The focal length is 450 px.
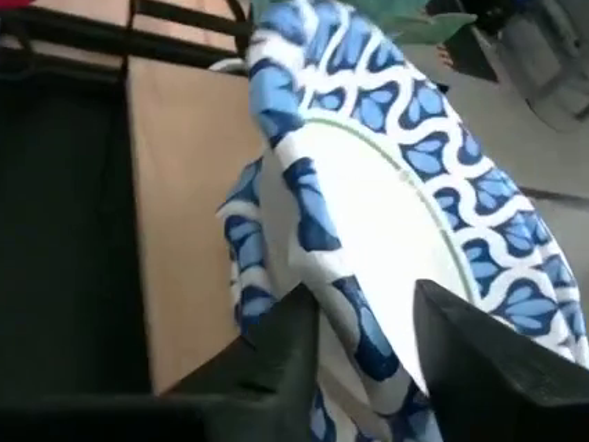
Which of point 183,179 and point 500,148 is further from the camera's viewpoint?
point 500,148

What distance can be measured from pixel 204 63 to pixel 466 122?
2.066m

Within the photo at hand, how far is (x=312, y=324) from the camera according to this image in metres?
0.084

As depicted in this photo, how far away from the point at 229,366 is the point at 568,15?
308.1cm

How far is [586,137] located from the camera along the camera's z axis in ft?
9.187

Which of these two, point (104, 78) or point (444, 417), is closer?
point (444, 417)

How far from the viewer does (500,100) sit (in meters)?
2.517

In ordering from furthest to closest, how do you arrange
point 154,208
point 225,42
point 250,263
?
1. point 225,42
2. point 154,208
3. point 250,263

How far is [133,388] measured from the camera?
0.282m

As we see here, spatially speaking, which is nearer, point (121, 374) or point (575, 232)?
point (121, 374)

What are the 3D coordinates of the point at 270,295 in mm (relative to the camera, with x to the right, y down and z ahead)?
(-6, 19, 118)

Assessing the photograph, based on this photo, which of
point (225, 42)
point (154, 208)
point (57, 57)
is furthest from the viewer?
point (225, 42)

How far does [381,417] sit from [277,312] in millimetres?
37

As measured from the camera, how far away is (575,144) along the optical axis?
266.6 centimetres

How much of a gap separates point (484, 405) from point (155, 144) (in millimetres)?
166

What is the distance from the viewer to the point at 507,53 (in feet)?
9.513

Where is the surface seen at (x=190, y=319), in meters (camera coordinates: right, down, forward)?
(-0.036, 0.035, 0.163)

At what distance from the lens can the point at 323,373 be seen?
10.6 centimetres

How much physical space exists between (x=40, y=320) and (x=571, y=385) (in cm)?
29.3

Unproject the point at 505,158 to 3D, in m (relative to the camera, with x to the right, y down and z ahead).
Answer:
(1.067, -0.316, 2.210)

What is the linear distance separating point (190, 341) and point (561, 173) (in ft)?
8.969

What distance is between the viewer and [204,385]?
0.201ft

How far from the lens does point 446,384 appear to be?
0.084 metres
